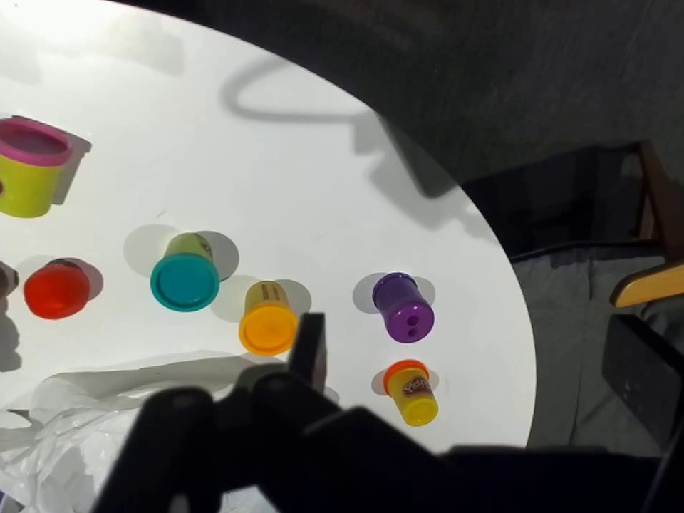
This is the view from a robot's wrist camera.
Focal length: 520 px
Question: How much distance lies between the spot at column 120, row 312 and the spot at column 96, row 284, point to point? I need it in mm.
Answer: About 33 mm.

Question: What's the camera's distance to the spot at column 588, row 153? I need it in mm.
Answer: About 1354 mm.

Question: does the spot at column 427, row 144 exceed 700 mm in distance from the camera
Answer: Yes.

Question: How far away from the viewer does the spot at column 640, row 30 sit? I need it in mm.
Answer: About 1223 mm.

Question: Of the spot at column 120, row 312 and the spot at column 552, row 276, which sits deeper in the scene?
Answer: The spot at column 552, row 276.

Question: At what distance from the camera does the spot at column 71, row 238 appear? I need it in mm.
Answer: About 432 mm.

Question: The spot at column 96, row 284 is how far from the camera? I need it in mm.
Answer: About 456 mm.

